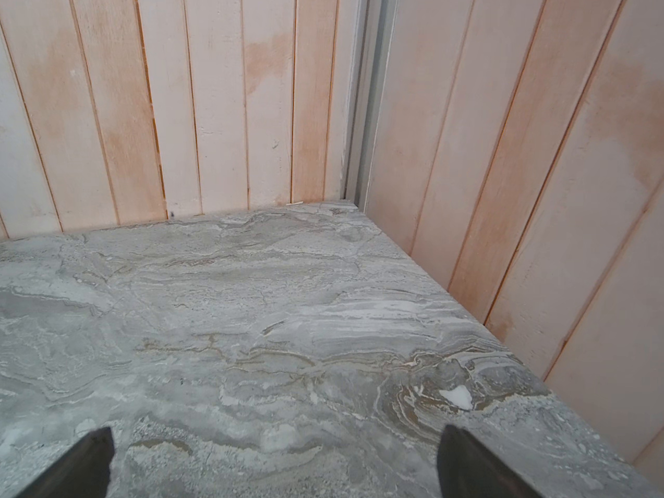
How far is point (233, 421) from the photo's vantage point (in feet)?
0.737

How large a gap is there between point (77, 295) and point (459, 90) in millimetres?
417

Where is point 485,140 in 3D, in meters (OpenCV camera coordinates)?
(0.136, -0.093, 0.344)

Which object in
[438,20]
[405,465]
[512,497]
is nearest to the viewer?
[512,497]

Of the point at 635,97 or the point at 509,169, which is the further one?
the point at 509,169

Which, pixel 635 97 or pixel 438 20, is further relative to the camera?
pixel 438 20

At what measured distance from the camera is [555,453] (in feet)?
0.793

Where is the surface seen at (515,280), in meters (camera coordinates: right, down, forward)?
(0.154, 0.026, 0.329)

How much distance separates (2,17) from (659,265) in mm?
573

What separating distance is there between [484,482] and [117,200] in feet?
1.546

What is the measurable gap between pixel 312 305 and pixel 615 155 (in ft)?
0.783

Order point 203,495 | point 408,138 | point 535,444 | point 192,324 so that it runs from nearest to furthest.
point 203,495
point 535,444
point 192,324
point 408,138

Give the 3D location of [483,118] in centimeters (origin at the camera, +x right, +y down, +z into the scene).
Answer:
(13.5, -11.1, 34.5)

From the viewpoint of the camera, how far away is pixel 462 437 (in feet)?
0.300

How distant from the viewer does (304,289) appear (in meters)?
0.351

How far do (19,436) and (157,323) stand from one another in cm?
11.6

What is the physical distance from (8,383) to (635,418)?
1.409 feet

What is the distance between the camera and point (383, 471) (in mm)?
213

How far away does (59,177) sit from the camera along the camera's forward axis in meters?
0.381

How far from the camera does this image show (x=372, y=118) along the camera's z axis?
482 millimetres

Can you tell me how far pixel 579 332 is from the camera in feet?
0.933

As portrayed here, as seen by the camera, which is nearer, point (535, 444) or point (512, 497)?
point (512, 497)

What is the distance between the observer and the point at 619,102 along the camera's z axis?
25.2 centimetres
